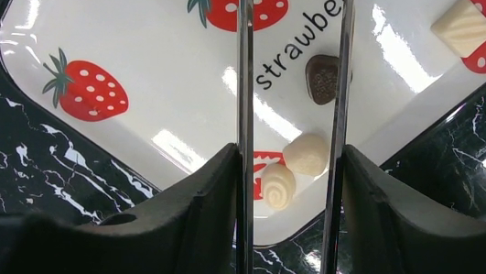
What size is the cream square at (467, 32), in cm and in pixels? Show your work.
Actual size ≈ 2.8 cm
Edges: (446, 10), (480, 45)
Size in the image = sqrt((480 - 446)^2 + (45 - 10)^2) = 49 px
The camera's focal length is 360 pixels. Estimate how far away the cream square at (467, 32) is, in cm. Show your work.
Distance from the camera = focal length * actual size / size in the image = 360 * 2.8 / 49 = 20.6 cm
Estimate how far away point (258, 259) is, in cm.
33.1
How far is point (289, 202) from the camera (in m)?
0.281
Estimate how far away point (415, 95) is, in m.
0.237
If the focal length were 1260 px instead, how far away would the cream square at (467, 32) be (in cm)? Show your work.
Distance from the camera = focal length * actual size / size in the image = 1260 * 2.8 / 49 = 72.0 cm
